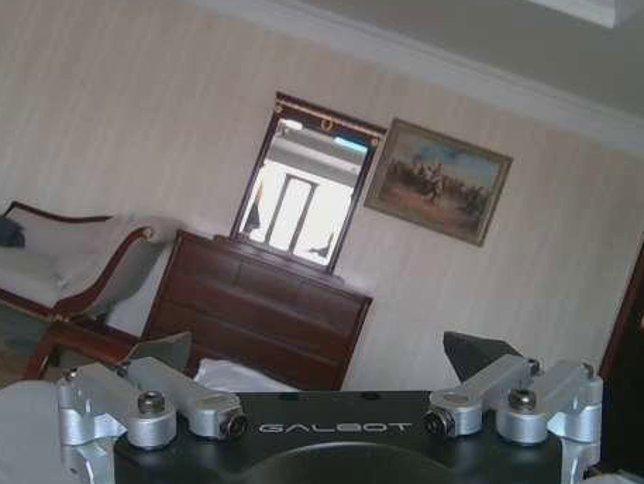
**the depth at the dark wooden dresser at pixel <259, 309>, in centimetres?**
Approximately 308 centimetres

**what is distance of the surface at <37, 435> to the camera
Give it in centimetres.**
Approximately 122 centimetres

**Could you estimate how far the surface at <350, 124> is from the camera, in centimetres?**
Approximately 347 centimetres

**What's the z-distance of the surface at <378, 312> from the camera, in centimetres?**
Approximately 355 centimetres

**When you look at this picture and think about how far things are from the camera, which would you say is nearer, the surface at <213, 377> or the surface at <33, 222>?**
The surface at <213, 377>

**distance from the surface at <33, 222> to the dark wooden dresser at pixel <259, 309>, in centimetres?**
Approximately 157 centimetres

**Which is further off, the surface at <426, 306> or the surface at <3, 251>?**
The surface at <426, 306>

